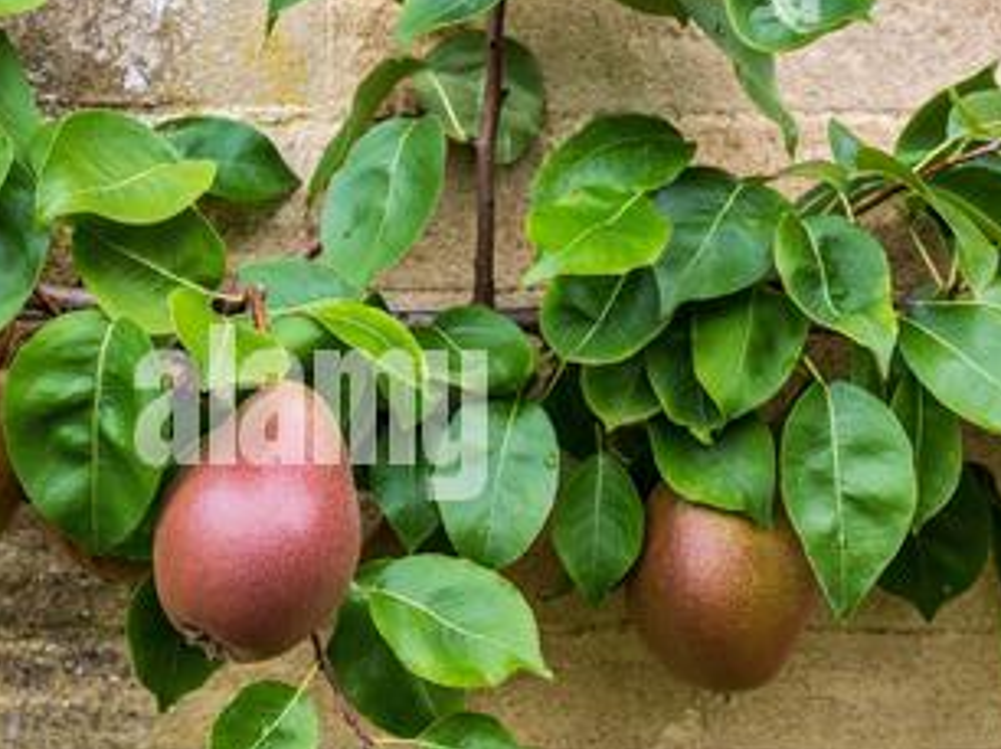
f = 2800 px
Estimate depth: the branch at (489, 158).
The branch at (489, 158) lies at roughly 1.073 m from the camera.
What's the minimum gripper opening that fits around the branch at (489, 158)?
To grasp the branch at (489, 158), the gripper must open about 0.009 m.
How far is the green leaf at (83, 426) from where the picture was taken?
The green leaf at (83, 426) has a depth from the camera of 0.937 m.
